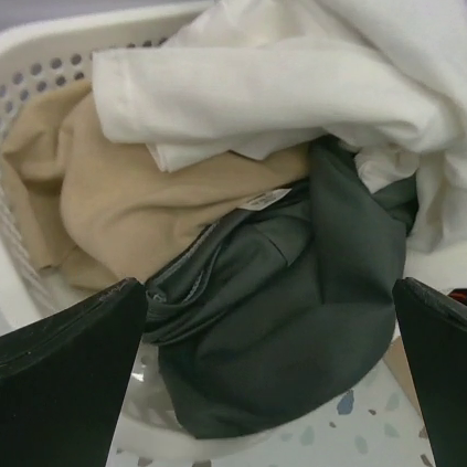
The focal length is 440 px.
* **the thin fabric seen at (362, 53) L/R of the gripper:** right
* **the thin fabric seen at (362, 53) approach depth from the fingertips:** 10.3 cm
